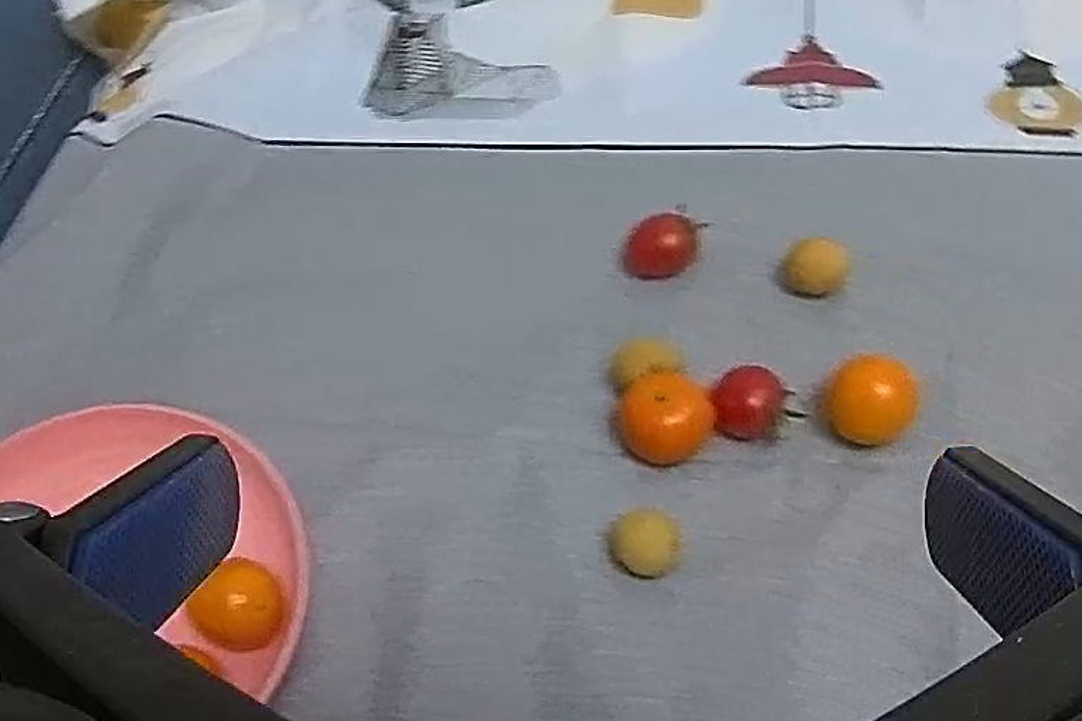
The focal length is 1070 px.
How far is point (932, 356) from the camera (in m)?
0.458
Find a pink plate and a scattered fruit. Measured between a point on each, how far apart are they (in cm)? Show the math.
Pink plate: pixel (54, 463), depth ≈ 43.4 cm
Scattered fruit: pixel (667, 418), depth ≈ 42.3 cm
Offset across the image ≈ 27.9 cm
Depth offset = 43.4 - 42.3 = 1.1 cm
Total distance = √(offset across the image² + depth offset²) = √(27.9² + 1.1²) = 27.9 cm
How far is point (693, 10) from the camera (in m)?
0.676
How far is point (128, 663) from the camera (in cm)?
6.7
